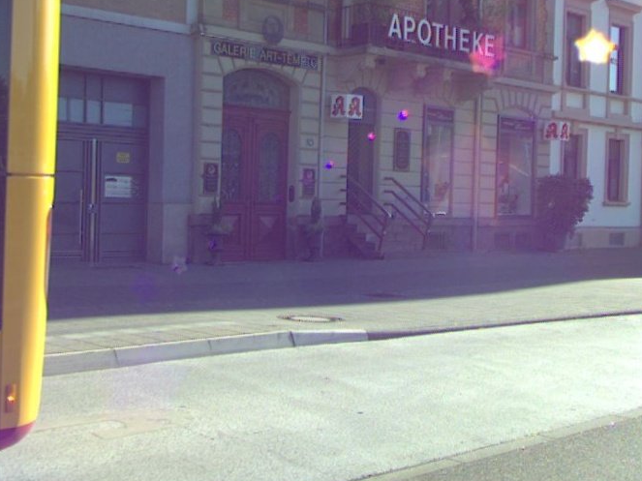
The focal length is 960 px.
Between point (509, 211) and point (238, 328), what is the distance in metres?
18.6

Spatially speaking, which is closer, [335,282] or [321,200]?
[335,282]

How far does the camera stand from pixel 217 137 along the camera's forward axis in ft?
75.5

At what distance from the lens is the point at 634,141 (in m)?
31.6

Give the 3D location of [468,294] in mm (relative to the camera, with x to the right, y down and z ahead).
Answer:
(2103, 744, 14223)

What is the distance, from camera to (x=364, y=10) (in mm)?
21225

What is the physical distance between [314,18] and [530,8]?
28.6ft

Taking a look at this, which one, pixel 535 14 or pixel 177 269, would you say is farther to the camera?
pixel 535 14

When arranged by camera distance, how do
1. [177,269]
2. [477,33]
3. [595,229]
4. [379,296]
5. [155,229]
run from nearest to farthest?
[379,296]
[177,269]
[155,229]
[477,33]
[595,229]

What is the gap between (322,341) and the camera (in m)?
9.40

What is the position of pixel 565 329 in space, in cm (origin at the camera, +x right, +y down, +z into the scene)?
(271, 96, 1109)

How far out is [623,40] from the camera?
31273 millimetres

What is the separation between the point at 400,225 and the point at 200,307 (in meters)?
12.0

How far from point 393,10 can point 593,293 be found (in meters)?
9.17

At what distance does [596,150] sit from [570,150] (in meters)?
1.14

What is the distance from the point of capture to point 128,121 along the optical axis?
61.2 feet

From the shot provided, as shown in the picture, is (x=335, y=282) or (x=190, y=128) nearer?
(x=335, y=282)

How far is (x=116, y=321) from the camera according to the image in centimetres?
920

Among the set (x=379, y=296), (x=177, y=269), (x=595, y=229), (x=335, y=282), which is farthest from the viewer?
(x=595, y=229)

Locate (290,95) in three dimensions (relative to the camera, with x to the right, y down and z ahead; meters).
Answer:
(-0.71, -3.07, 21.08)

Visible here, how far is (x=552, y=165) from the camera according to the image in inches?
1109

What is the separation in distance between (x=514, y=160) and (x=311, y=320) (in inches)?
749

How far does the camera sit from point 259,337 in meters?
8.98
